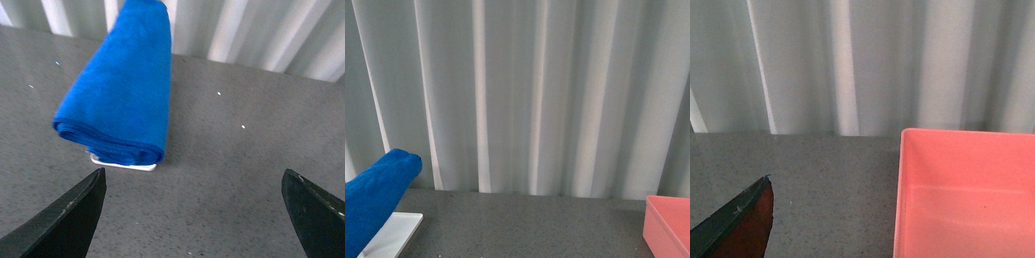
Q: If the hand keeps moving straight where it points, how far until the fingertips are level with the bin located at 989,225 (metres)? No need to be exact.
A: 0.25
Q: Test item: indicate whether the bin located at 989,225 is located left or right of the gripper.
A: right
